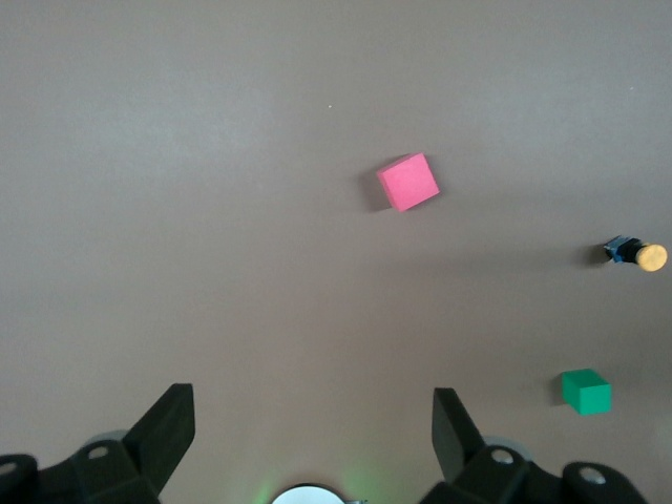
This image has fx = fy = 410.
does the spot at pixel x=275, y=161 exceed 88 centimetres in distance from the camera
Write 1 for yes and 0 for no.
0
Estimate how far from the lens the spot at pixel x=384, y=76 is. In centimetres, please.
I'd estimate 56.5 centimetres.
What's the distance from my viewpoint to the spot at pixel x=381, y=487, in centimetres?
Roughly 72.3 centimetres from the viewpoint.
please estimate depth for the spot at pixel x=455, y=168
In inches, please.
About 23.5 inches.
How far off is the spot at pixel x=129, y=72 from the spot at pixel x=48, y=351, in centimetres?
Roughly 44.8 centimetres.
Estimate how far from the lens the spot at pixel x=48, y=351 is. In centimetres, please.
64.3 centimetres or so.
